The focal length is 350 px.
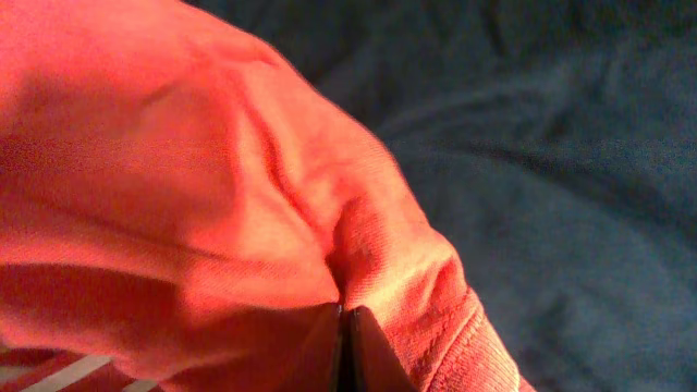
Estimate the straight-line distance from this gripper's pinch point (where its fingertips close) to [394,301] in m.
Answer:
0.01

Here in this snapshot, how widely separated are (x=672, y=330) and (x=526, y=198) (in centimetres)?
5.1

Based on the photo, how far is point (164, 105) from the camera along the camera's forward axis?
0.10 meters

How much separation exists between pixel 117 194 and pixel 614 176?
5.63 inches

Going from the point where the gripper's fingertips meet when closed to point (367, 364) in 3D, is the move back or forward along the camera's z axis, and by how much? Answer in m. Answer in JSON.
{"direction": "back", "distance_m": 0.033}

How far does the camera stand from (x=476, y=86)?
10.8cm

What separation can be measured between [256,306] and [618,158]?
0.360ft

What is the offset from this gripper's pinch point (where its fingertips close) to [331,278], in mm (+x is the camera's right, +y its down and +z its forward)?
(-4, -12, 4)

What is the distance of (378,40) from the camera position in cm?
11.4

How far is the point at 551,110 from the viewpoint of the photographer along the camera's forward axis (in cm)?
10.5

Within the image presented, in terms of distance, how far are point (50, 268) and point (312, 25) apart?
10.8 cm

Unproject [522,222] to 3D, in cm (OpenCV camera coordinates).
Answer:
(5.3, 0.8, 10.5)

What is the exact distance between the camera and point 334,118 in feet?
0.35

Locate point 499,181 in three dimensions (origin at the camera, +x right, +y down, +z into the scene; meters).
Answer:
(0.047, -0.004, 0.107)

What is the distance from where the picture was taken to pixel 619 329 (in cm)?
9.8

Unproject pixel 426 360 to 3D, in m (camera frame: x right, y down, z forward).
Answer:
(0.021, 0.043, 0.091)

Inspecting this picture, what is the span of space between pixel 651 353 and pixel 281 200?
111mm

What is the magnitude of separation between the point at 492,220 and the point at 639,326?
0.05 metres

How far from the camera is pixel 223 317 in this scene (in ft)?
0.32

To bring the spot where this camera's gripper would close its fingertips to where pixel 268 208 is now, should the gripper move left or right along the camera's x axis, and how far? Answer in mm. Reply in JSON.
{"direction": "left", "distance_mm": 21}

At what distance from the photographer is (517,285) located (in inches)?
4.10

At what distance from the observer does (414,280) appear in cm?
9.8
